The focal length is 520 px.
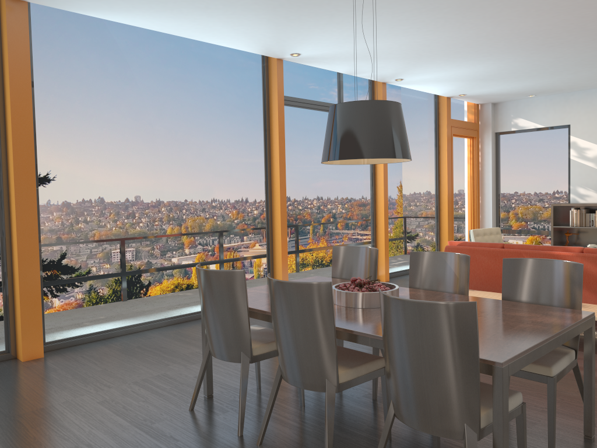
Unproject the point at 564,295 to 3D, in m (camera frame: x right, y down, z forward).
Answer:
(1.61, 0.46, 3.12)

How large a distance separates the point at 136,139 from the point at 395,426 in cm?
389

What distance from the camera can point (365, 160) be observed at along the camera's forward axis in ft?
11.6

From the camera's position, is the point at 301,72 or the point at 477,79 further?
the point at 477,79

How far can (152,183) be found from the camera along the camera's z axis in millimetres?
5592

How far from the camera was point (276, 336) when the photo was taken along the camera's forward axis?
2805 millimetres

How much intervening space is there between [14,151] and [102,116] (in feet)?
3.25

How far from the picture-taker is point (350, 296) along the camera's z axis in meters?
3.14

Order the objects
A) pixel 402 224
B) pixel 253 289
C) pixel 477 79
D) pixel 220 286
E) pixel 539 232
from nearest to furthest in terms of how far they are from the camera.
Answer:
pixel 220 286, pixel 253 289, pixel 477 79, pixel 402 224, pixel 539 232

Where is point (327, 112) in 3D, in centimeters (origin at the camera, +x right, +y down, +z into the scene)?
(42, -156, 751)

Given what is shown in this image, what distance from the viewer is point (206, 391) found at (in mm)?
3607

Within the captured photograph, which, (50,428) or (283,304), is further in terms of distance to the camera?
(50,428)

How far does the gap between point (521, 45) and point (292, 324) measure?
205 inches

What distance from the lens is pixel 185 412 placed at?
338 centimetres

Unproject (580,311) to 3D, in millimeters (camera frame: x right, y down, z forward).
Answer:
(1581, 518, 2901)

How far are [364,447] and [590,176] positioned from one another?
814cm

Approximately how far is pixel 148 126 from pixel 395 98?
15.2 ft

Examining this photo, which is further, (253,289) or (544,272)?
(253,289)

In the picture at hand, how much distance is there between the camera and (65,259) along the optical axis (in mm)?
4967

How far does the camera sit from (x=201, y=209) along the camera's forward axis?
603cm

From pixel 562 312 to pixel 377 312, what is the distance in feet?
3.37

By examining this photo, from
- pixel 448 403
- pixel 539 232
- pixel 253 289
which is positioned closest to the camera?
pixel 448 403

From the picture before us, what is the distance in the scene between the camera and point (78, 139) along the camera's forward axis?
16.5 feet
